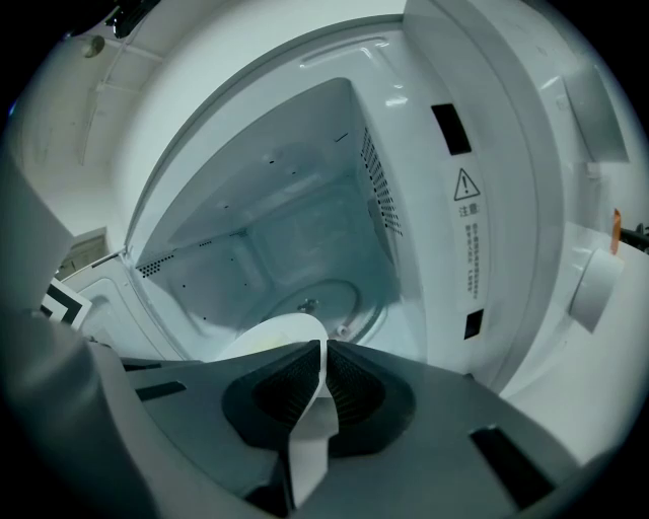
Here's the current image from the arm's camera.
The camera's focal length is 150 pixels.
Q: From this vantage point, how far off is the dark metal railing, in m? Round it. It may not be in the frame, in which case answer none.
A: none
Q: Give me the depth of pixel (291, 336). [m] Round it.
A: 0.14 m
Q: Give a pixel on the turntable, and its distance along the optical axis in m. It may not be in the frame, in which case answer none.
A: (330, 303), 0.23 m
